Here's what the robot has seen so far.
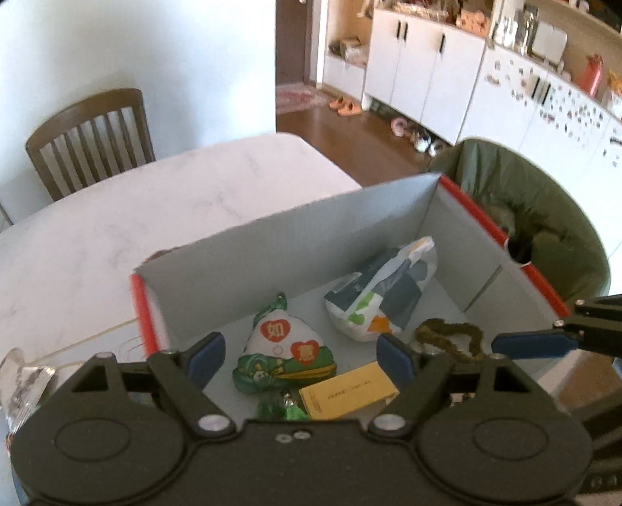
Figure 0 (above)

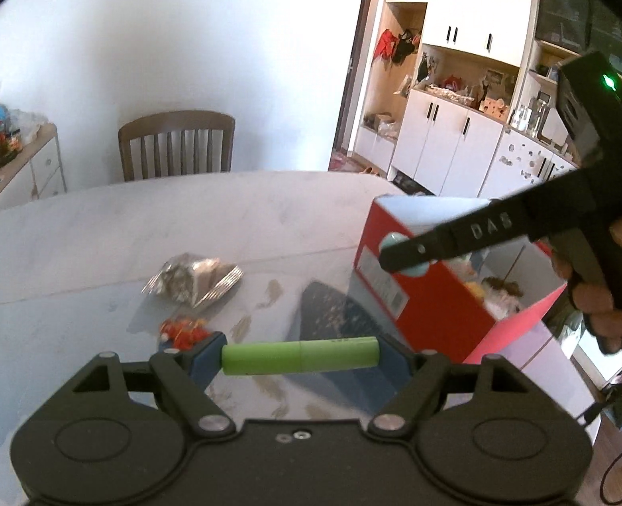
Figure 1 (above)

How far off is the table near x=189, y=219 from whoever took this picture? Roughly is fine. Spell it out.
Forty-three centimetres
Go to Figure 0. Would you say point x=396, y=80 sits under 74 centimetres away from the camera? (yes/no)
No
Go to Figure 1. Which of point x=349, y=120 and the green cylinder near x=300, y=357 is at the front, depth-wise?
The green cylinder near x=300, y=357
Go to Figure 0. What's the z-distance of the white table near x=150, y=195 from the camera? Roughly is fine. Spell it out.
Thirty-six centimetres
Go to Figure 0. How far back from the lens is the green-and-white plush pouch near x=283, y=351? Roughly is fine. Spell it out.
Twenty centimetres
